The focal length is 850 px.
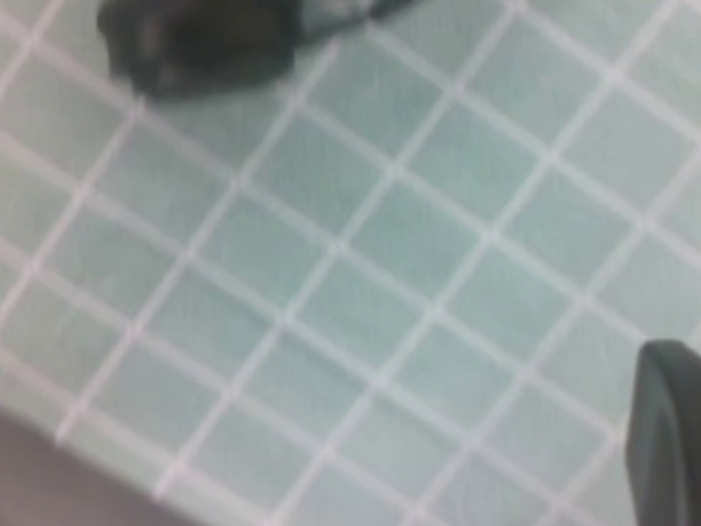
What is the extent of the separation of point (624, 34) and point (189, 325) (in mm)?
214

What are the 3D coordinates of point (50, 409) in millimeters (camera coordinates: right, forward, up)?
(-127, 370, -62)

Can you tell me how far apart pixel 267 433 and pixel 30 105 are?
0.17 metres

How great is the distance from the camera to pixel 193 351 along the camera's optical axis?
0.36 metres

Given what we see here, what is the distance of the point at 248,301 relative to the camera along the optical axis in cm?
36.0

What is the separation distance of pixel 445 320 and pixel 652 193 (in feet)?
0.33

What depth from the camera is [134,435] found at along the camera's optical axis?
37.1 cm

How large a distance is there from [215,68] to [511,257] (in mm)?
142

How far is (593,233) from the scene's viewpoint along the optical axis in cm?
35.3

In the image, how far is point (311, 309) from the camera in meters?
0.36

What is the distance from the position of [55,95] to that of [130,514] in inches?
7.11

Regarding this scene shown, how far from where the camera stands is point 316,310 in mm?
361

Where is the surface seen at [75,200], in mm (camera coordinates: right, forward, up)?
(-114, 357, 26)

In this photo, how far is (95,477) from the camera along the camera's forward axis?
374 mm

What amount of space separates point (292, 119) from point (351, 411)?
127mm

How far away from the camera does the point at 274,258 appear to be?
1.172ft

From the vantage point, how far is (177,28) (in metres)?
0.31

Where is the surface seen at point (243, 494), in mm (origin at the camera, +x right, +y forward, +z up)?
(-46, 375, -100)
